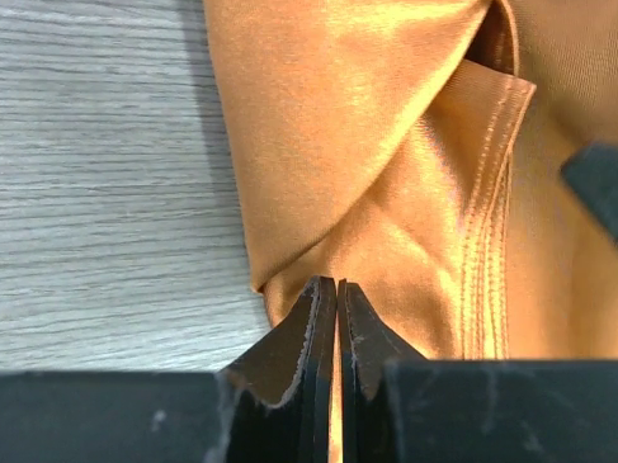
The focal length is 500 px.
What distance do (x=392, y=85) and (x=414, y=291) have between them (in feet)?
0.234

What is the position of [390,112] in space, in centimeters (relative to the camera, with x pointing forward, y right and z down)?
(11.9, 2.0, -2.9)

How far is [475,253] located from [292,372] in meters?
0.101

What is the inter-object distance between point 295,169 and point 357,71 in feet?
0.088

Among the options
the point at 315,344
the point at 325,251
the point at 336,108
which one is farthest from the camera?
the point at 325,251

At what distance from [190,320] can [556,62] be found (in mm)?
134

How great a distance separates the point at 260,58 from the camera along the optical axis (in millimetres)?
111

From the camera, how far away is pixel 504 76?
12.8cm

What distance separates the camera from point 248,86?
114 millimetres

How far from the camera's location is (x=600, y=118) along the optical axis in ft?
0.461

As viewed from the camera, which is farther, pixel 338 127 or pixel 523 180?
pixel 523 180

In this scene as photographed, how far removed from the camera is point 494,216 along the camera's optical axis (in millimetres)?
157

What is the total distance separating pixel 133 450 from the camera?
3.1 centimetres

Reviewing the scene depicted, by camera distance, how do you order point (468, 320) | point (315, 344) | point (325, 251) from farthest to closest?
point (468, 320) > point (325, 251) > point (315, 344)

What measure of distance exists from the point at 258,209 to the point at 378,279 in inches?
1.95

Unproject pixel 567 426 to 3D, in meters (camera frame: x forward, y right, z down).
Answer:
(0.030, 0.016, 0.012)

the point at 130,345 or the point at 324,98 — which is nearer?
the point at 324,98

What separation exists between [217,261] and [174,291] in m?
0.015

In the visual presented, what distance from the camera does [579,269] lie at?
16.2 centimetres

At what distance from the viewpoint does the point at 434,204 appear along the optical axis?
0.498 ft

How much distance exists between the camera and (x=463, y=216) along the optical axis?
0.510ft

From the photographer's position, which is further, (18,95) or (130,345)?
(130,345)

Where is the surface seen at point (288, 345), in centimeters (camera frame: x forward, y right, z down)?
(9.3, -0.4, 2.1)
